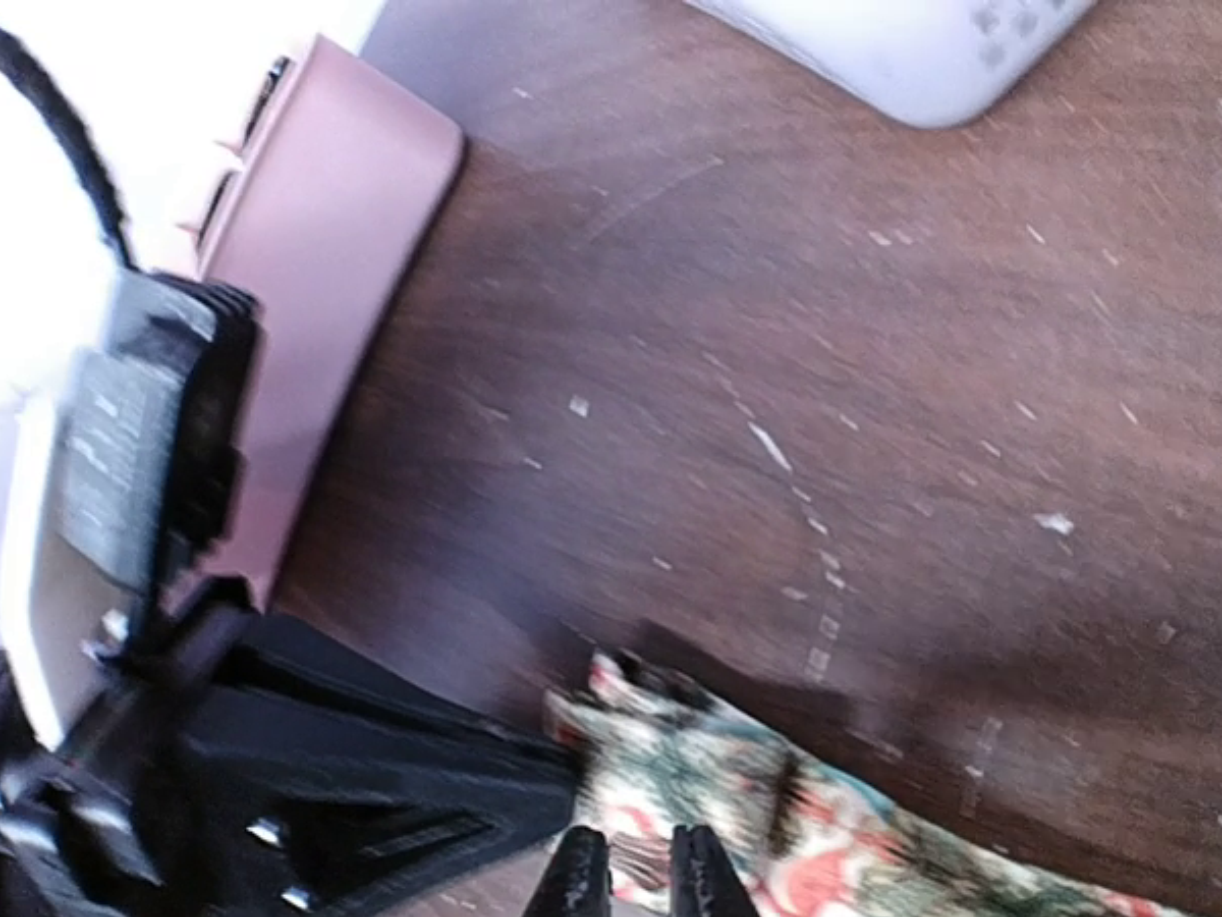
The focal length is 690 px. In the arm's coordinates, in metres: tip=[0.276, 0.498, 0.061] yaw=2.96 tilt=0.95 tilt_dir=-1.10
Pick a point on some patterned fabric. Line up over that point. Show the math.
Patterned fabric: at (864, 887)
Spot straight below the gripper: (752, 821)
Error right in the picture ≈ 0.020 m
Error up in the picture ≈ -0.014 m
Picture right, in the arm's axes = (cos(yaw), sin(yaw)) = (cos(2.96), sin(2.96)) = (-0.984, 0.181)
Picture up, in the arm's axes = (-sin(yaw), cos(yaw)) = (-0.181, -0.984)
Move = error right × picture right + error up × picture up = 0.020 × (-0.984, 0.181) + (-0.014) × (-0.181, -0.984) = (-0.017, 0.017) m
Target = tip + move = (0.276, 0.498) + (-0.017, 0.017) = (0.259, 0.515) m
Length of the move = √((-0.017)² + 0.017²) = 0.024 m
Lined up already (within 0.02 m)? 0.024 ≥ 0.02, so no
